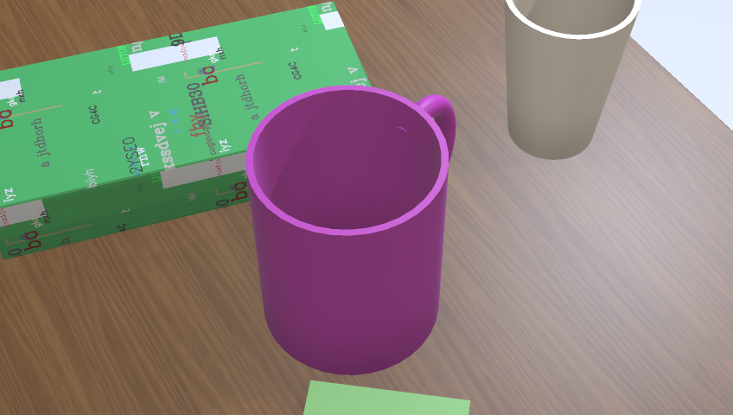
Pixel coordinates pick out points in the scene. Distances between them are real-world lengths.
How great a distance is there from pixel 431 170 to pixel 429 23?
0.199 metres

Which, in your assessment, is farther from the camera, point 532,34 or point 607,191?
point 607,191

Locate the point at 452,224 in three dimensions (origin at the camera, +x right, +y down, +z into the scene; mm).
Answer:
(43, 8, 600)

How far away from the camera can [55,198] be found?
1.855ft

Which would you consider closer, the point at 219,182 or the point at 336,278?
the point at 336,278

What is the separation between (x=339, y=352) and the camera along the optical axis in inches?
20.84

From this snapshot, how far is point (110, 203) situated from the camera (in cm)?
57.9

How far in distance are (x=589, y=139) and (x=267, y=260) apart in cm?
20.7

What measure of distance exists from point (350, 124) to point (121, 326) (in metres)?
0.145

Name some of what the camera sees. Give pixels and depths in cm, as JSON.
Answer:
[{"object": "mug", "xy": [350, 185], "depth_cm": 56.5}]

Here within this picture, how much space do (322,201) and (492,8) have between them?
0.201 metres

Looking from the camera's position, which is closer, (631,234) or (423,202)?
(423,202)

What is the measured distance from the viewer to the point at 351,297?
49.7 cm

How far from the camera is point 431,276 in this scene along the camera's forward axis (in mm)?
520

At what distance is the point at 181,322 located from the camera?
1.846 ft

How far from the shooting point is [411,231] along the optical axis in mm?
478

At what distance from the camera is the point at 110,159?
578 millimetres

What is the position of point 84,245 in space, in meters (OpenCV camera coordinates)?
(-0.140, 0.019, 0.592)
